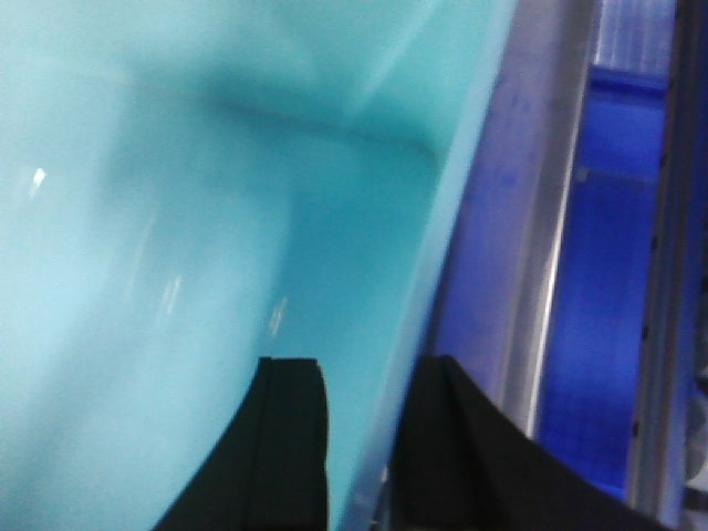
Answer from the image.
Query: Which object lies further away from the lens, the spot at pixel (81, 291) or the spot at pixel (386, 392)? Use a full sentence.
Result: Of the two, the spot at pixel (81, 291) and the spot at pixel (386, 392), the farther is the spot at pixel (81, 291).
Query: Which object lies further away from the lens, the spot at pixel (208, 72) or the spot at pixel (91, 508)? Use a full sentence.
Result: Of the two, the spot at pixel (208, 72) and the spot at pixel (91, 508), the farther is the spot at pixel (208, 72).
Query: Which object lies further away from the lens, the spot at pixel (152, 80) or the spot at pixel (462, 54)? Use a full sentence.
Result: Of the two, the spot at pixel (152, 80) and the spot at pixel (462, 54), the farther is the spot at pixel (152, 80).
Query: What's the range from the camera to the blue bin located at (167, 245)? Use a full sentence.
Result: The blue bin located at (167, 245) lies at roughly 20.5 centimeters from the camera.
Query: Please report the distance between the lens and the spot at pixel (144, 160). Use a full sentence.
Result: Along the camera's viewing axis, the spot at pixel (144, 160) is 21.5 centimeters out.
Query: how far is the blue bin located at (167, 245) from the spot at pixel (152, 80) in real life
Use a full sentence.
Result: The blue bin located at (167, 245) lies at a distance from the spot at pixel (152, 80) of about 7.1 centimeters.
